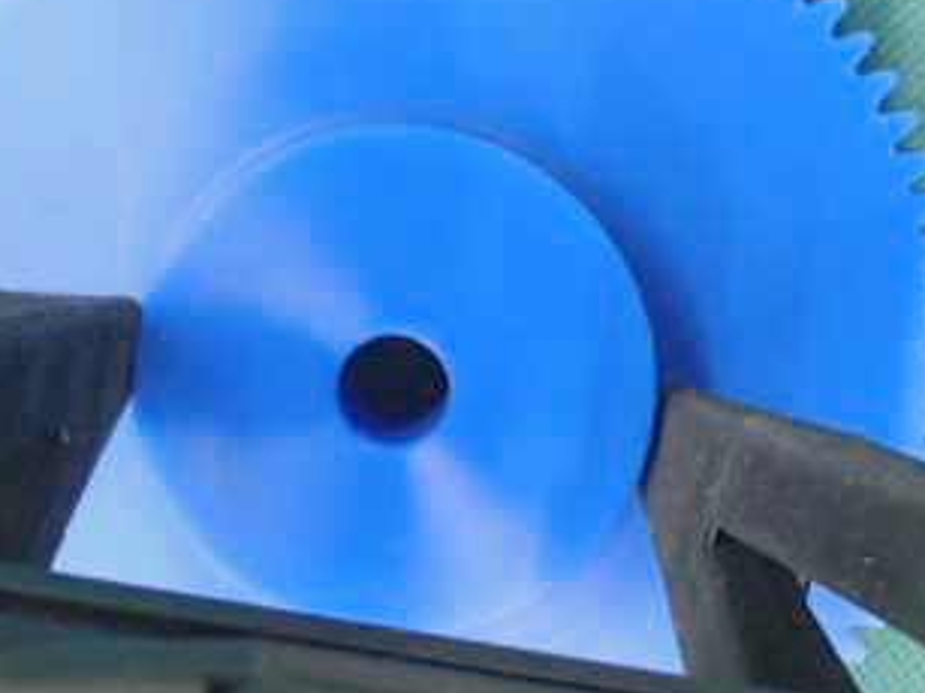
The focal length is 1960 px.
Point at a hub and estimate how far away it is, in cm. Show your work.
Position in the image: (393, 384)
Endpoints: (338, 388), (450, 388)
Size in pixels = 450 - 338 = 112 px
Real size ≈ 1.1 cm
Distance = focal length × real size / size in pixels = 1960 × 1.1 / 112 = 19.2 cm
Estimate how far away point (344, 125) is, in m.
0.181
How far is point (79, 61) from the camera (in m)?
0.182
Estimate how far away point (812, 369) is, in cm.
19.1
